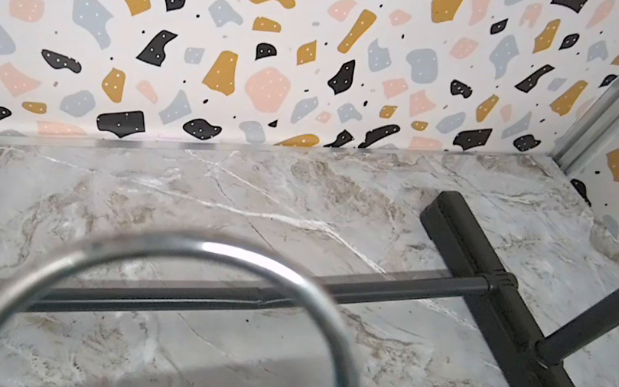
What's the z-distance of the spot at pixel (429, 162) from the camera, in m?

0.763 metres from the camera.

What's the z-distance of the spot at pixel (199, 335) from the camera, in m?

0.446 metres from the camera.

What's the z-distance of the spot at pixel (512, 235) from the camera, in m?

0.720 metres from the camera.

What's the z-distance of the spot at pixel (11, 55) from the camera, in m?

0.449 metres from the camera.

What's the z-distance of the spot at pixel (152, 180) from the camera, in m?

0.545 metres from the camera.

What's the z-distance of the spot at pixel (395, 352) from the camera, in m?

0.528 metres from the camera.

